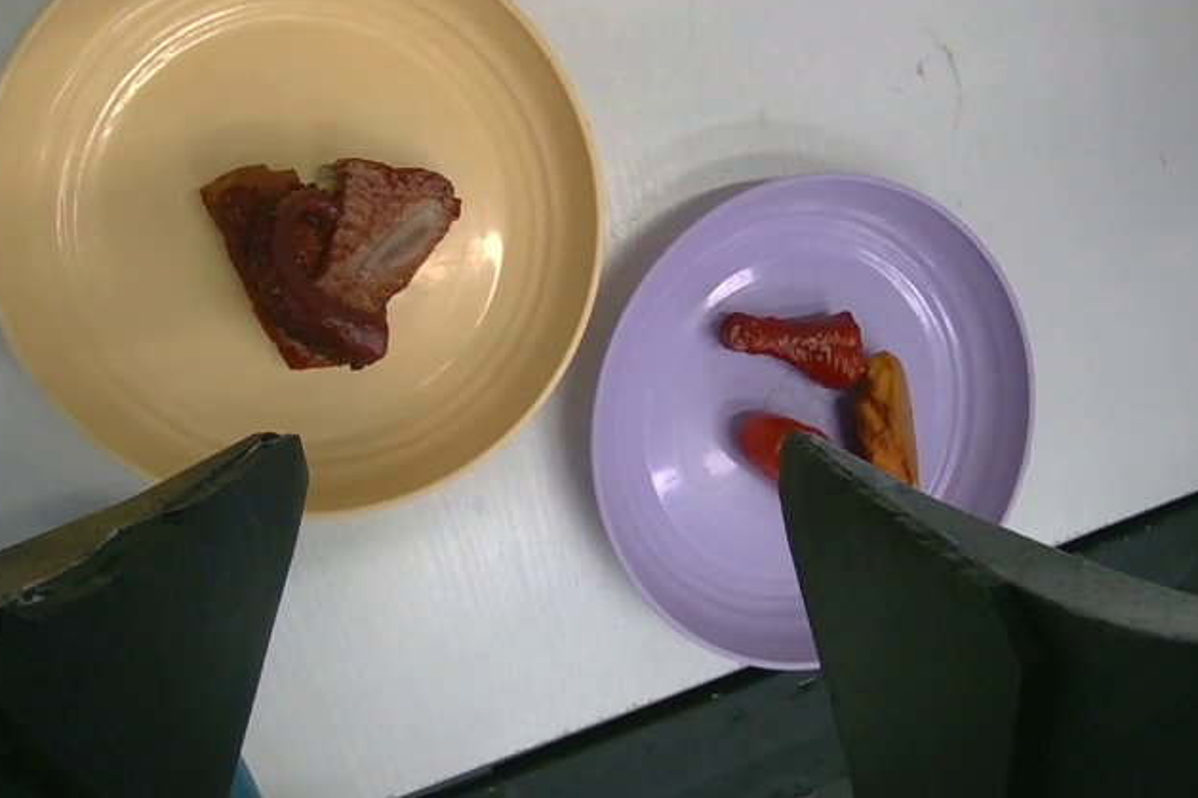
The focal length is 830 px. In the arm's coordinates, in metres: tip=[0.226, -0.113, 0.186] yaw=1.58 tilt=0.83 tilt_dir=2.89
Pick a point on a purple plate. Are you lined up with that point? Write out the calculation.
Purple plate: at (823, 242)
Spot straight below the gripper: (427, 366)
Offset right in the image ≈ 0.161 m
Offset up in the image ≈ 0.048 m
Image right, in the arm's axes = (cos(yaw), sin(yaw)) = (cos(1.58), sin(1.58)) = (-0.009, 1.000)
Image up, in the arm's axes = (-sin(yaw), cos(yaw)) = (-1.000, -0.009)
Move = offset right · image right + offset up · image up = 0.161 · (-0.009, 1.000) + 0.048 · (-1.000, -0.009) = (-0.049, 0.161) m
Target = tip + move = (0.226, -0.113) + (-0.049, 0.161) = (0.177, 0.048) m
Length of the move = √((-0.049)² + 0.161²) = 0.168 m
Lined up (within 0.02 m)? 0.168 ≥ 0.02, so no
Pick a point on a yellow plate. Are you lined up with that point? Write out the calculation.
Yellow plate: at (280, 37)
Spot straight below the gripper: (427, 366)
Offset right in the image ≈ -0.050 m
Offset up in the image ≈ 0.114 m
Image right, in the arm's axes = (cos(yaw), sin(yaw)) = (cos(1.58), sin(1.58)) = (-0.009, 1.000)
Image up, in the arm's axes = (-sin(yaw), cos(yaw)) = (-1.000, -0.009)
Move = offset right · image right + offset up · image up = -0.050 · (-0.009, 1.000) + 0.114 · (-1.000, -0.009) = (-0.114, -0.051) m
Target = tip + move = (0.226, -0.113) + (-0.114, -0.051) = (0.112, -0.164) m
Length of the move = √((-0.114)² + (-0.051)²) = 0.125 m
Lined up (within 0.02 m)? 0.125 ≥ 0.02, so no
